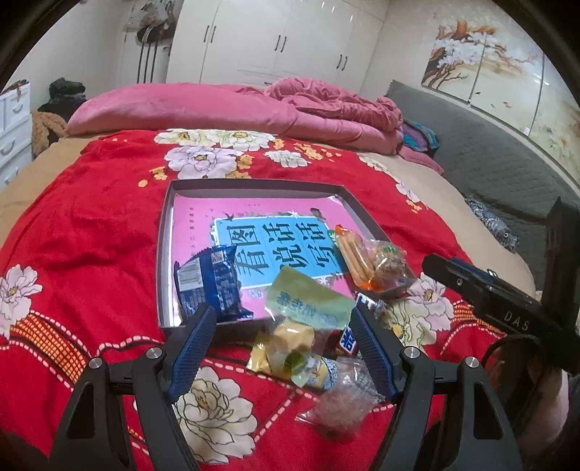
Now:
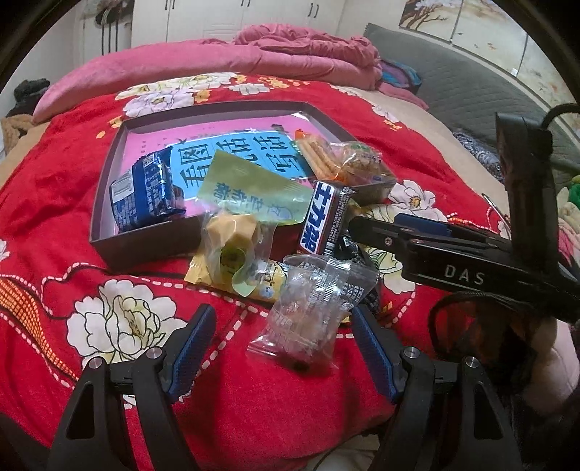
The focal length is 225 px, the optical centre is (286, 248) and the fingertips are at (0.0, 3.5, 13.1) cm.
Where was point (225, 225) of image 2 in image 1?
[292, 336]
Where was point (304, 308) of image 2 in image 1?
[348, 400]
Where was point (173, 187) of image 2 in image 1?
[237, 284]
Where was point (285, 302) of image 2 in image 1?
[334, 395]
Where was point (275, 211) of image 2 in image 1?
[324, 318]
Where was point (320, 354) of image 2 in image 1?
[352, 428]
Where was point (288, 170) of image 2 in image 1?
[327, 264]
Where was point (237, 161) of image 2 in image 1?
[299, 276]
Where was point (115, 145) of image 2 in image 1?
[165, 210]
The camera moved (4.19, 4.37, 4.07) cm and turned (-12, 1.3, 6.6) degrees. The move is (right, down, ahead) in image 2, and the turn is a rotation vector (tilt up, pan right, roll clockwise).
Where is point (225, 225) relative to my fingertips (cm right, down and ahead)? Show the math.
In image 1: (292, 336)
Lens distortion: small
With the camera's turn undone = (292, 336) rotated by (12, -1.3, -6.6) degrees = (294, 284)
Parallax in x = 294 - 225 = 69 px
Pixels from centre = 294 - 286 = 8 px
Depth = (focal length × move right - pixels from centre × move ahead) / parallax = (225 × 4.19 - 8 × 4.07) / 69 = (942.75 - 32.56) / 69 = 910.19 / 69 = 13.2 cm
Right of the camera = (x - centre x) × depth / focal length = (225 - 286) × 13.2 / 225 = -3.6 cm
Down from the camera = (y - centre y) × depth / focal length = (225 - 248) × 13.2 / 225 = -1.3 cm
Offset = (right, down, depth) - fingertips = (-3.6, -1.3, 13.2) - (0.0, 3.5, 13.1) = (-3.6, -4.8, 0.1) cm
If I closed now, would that point be between the fingertips? no
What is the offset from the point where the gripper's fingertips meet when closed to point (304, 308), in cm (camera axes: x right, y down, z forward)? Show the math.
In image 1: (348, 400)
Lens distortion: too large to triangulate
Depth ≈ 11.5 cm
Right of the camera = (x - centre x) × depth / focal length = (304 - 286) × 11.5 / 225 = 0.9 cm
Down from the camera = (y - centre y) × depth / focal length = (308 - 248) × 11.5 / 225 = 3.1 cm
Offset = (right, down, depth) - fingertips = (0.9, 3.1, 11.5) - (0.0, 3.5, 13.1) = (0.9, -0.4, -1.6) cm
If I closed now, would that point be between the fingertips? yes
